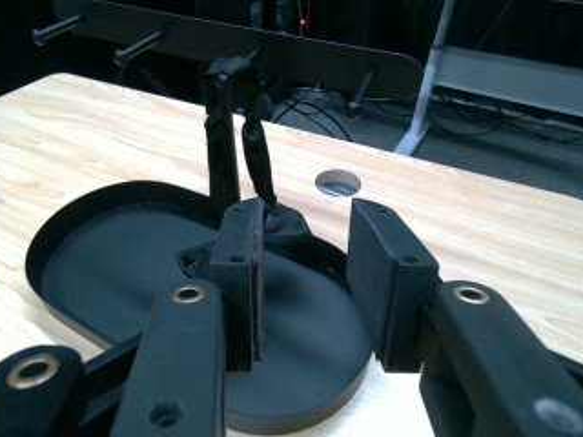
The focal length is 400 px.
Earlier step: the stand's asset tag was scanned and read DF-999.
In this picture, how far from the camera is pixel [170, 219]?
around 38.3 centimetres
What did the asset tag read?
DF-999
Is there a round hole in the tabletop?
Yes, there is one.
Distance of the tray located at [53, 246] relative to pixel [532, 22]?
around 173.5 centimetres
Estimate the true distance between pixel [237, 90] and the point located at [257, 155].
around 4.2 centimetres
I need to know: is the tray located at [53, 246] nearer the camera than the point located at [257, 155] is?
no
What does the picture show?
A robot gripper is held over a wood-grain table, in front of a black stand with a rounded tray base, a pegged bar on top and some dark fabric hanging from it.
